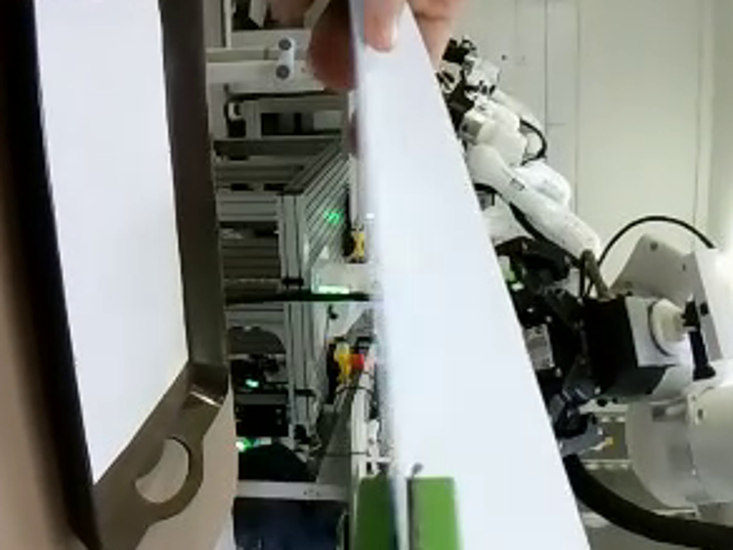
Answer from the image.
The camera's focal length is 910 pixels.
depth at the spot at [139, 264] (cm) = 63
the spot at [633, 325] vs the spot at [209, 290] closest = spot at [633, 325]
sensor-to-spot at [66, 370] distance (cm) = 48
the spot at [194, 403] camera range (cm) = 74
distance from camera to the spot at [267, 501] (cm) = 292
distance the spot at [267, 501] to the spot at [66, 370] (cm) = 254
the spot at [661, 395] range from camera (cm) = 67
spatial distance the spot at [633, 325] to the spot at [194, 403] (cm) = 36
